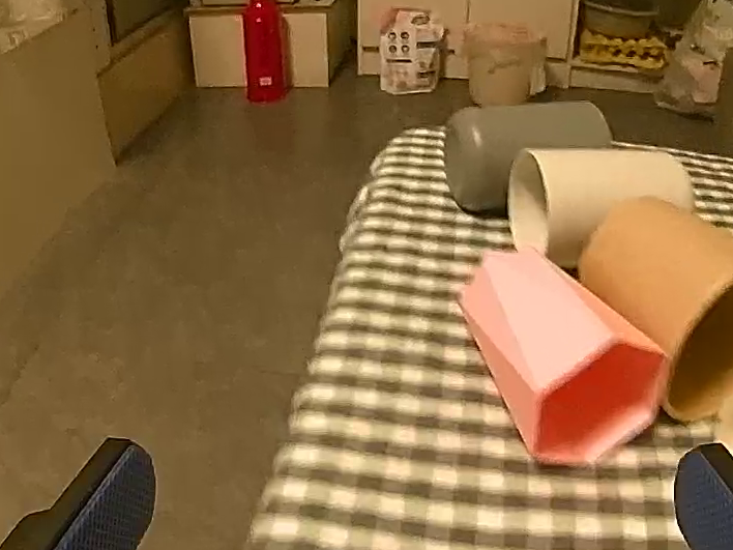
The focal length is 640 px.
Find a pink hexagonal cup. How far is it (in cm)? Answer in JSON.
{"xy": [582, 381], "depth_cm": 23.4}
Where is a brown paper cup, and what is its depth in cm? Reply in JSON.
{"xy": [656, 255], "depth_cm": 27.0}
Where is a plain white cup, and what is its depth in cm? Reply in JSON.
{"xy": [559, 199], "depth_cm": 33.2}
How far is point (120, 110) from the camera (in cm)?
156.7
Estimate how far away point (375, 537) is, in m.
0.229
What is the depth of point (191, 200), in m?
1.407
